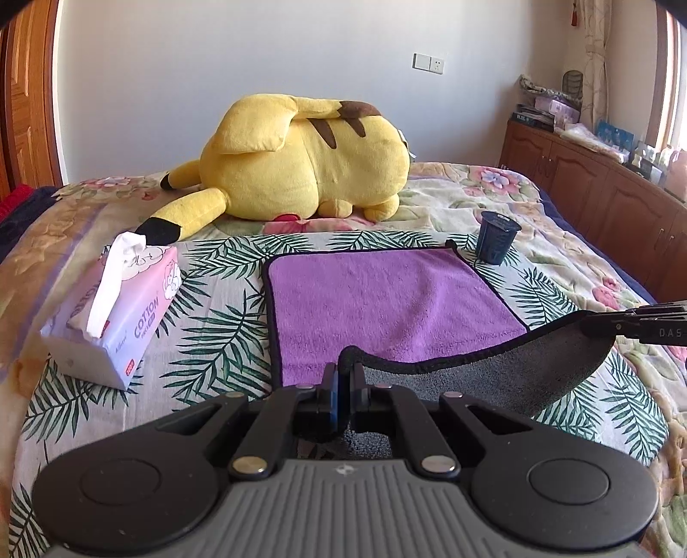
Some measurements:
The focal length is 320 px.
The distance between the camera and the big yellow plush toy at (301, 159) comes out to 46.6 centimeters.
The estimated depth of the purple towel at (387, 301) from the camera is 32.9 centimeters.
In camera coordinates, the pink tissue pack at (120, 309) has a depth of 20.4 centimeters.
From the look of it, the dark blue cup at (494, 238) is 41.1 centimeters from the camera.
The Euclidean distance from the wooden cabinet at (601, 189) to the pink tissue pack at (120, 309) measures 151.9 centimeters.
Of the wooden cabinet at (601, 189) and the spot at pixel (118, 365), the one with the larger depth is the wooden cabinet at (601, 189).
